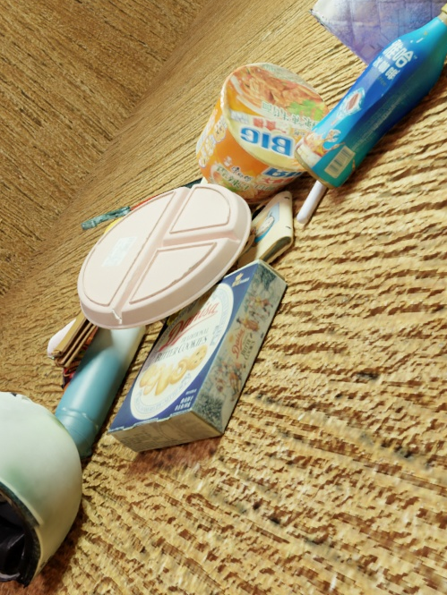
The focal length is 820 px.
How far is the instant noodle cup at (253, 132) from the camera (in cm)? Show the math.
Edge pixels: (289, 70), (234, 192)
True size across the view: about 16.3 cm
Size in pixels = sqrt((289 - 234)^2 + (192 - 70)^2) = 134 px
Depth = focal length * true size / size in pixels = 820 * 16.3 / 134 = 99.7 cm
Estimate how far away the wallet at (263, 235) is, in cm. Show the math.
Edge pixels: (289, 191), (237, 268)
True size across the view: about 10.7 cm
Size in pixels = sqrt((289 - 237)^2 + (268 - 191)^2) = 93 px
Depth = focal length * true size / size in pixels = 820 * 10.7 / 93 = 94.3 cm
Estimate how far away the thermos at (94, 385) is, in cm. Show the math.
Edge pixels: (141, 327), (82, 458)
True size across the view: about 19.0 cm
Size in pixels = sqrt((141 - 82)^2 + (458 - 327)^2) = 144 px
Depth = focal length * true size / size in pixels = 820 * 19.0 / 144 = 108.2 cm
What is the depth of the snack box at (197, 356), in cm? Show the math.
Edge pixels: (258, 260), (154, 449)
True size across the view: about 22.3 cm
Size in pixels = sqrt((258 - 154)^2 + (449 - 260)^2) = 216 px
Depth = focal length * true size / size in pixels = 820 * 22.3 / 216 = 84.7 cm
